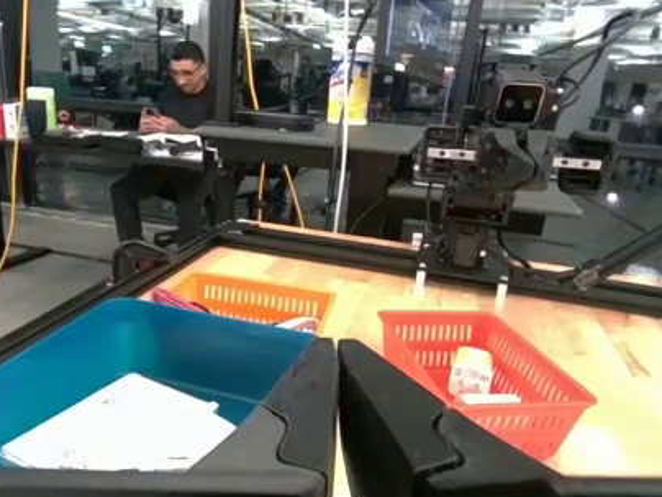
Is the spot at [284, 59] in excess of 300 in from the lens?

No.

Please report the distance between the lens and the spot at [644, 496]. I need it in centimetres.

3.6

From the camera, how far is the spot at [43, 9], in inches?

135.2

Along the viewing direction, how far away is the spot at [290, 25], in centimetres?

336.4

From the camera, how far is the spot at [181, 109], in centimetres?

269.6

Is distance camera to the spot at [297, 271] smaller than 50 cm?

No.

